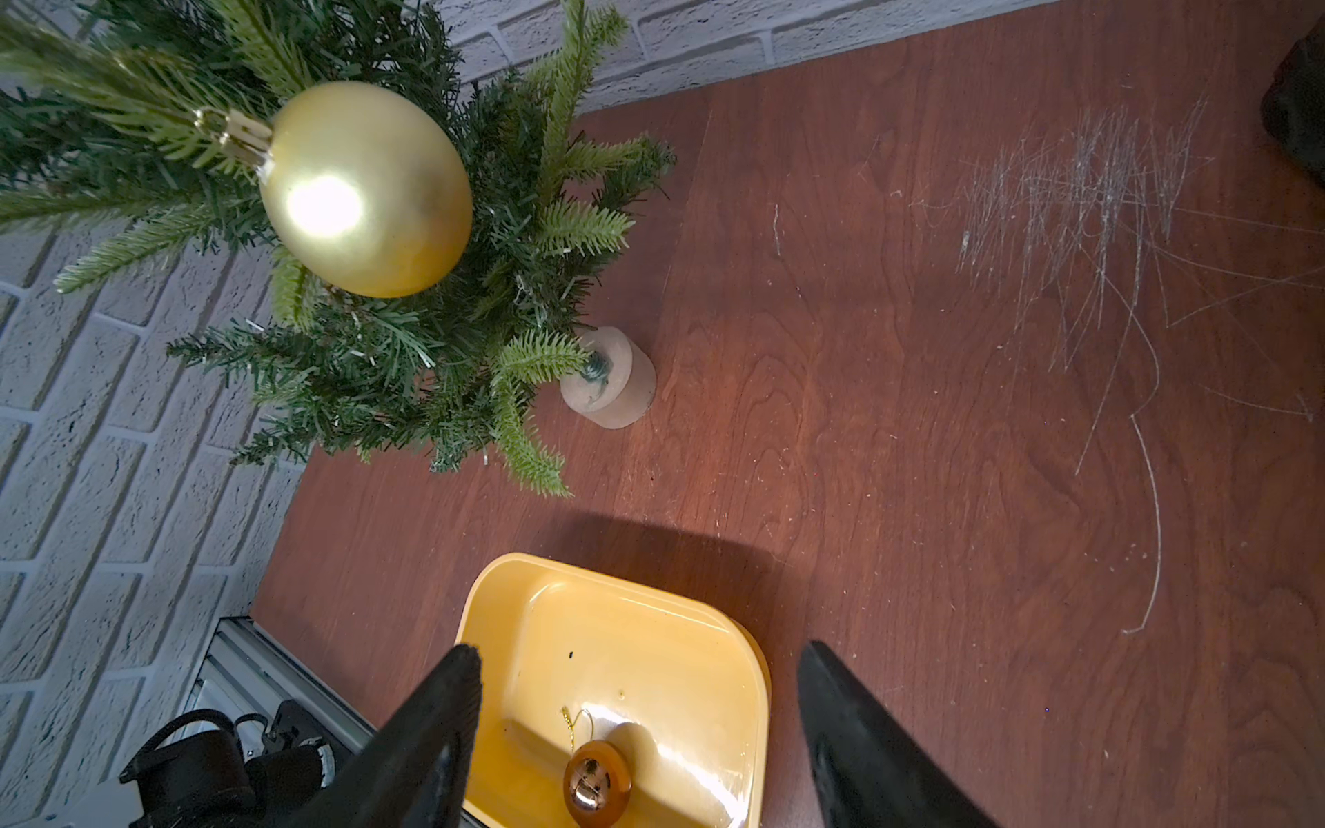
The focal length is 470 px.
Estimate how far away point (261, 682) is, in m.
0.554
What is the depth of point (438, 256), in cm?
14.3
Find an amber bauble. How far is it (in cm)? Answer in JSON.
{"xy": [597, 781], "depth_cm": 31.8}
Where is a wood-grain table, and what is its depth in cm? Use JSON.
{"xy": [896, 431], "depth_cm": 32.4}
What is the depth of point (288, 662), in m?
0.560
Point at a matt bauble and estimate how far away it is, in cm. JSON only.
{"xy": [361, 190], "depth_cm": 12.5}
